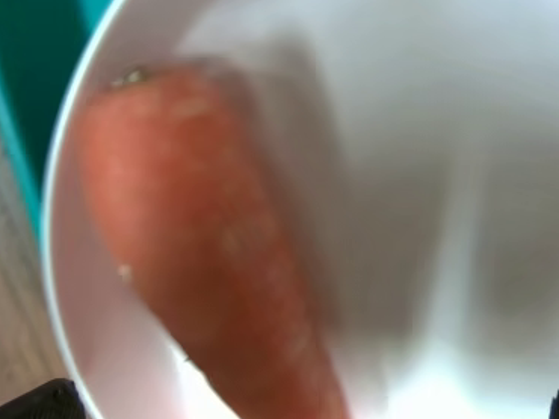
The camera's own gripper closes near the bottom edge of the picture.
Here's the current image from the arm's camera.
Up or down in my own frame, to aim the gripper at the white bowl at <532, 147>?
up

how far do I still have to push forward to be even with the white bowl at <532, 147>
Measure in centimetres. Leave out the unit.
2

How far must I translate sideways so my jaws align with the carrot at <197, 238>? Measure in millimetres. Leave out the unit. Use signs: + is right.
-18

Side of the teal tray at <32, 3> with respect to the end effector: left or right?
left

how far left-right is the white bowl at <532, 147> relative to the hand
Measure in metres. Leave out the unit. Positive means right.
+0.04

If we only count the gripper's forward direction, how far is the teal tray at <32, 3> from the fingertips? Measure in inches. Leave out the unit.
1

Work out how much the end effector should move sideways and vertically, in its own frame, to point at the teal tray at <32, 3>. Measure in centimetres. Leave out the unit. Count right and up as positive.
[-5, +7]

